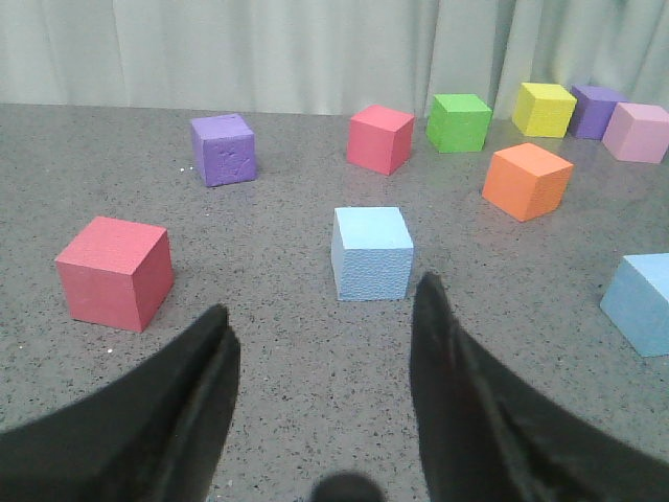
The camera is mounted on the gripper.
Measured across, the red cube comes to 3.6 inches.
